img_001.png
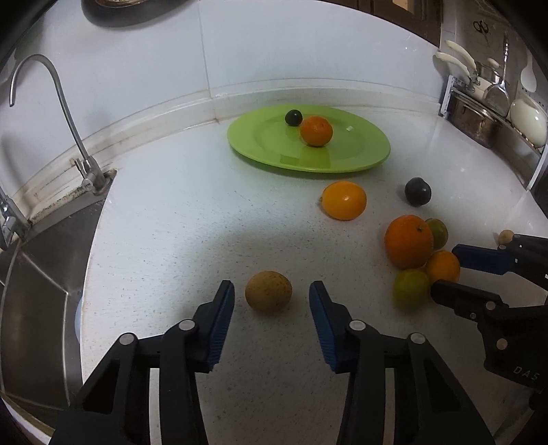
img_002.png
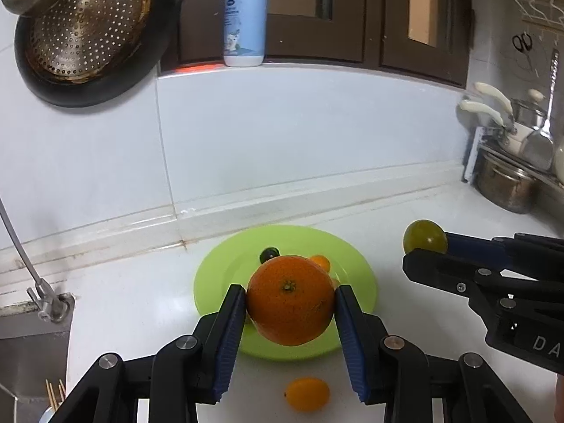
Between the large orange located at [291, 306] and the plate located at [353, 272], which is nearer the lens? The large orange
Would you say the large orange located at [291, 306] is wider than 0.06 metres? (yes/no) No
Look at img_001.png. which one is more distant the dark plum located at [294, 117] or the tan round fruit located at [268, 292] The dark plum
